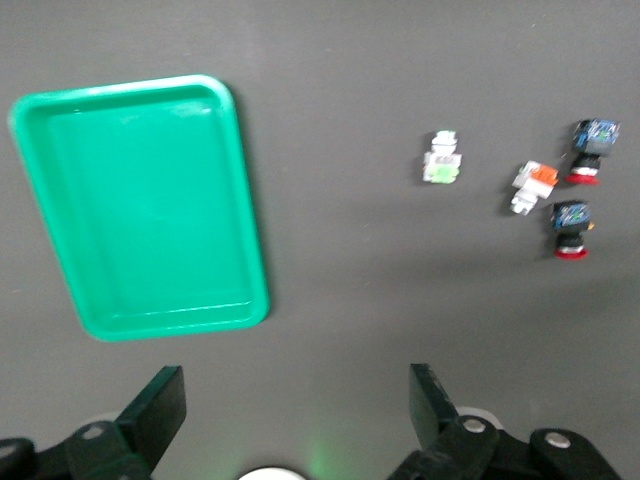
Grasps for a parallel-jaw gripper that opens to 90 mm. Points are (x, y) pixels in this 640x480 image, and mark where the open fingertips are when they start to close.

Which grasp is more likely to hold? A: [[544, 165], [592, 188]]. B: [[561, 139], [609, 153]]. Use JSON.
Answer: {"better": "B", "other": "blocked"}

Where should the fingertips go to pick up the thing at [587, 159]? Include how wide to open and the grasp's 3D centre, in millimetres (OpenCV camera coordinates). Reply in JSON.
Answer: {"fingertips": [[558, 137], [613, 152]], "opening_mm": 77, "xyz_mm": [336, -126, 489]}

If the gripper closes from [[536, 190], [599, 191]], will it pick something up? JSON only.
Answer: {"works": false, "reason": "slips"}

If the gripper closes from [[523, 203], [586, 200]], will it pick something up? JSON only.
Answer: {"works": false, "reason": "blocked"}

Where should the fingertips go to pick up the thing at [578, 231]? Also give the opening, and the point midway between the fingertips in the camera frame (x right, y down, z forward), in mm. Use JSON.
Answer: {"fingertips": [[532, 221], [593, 219]], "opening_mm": 85, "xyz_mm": [325, -32, 520]}

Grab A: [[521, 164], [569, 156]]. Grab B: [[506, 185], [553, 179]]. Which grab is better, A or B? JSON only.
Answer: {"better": "B", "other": "slips"}

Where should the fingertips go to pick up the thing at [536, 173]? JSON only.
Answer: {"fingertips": [[503, 215], [546, 157]]}

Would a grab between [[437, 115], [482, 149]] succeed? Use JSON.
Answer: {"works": false, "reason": "slips"}

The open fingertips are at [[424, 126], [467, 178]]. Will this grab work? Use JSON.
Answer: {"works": true}

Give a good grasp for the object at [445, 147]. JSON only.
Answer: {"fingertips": [[416, 154], [463, 157]]}

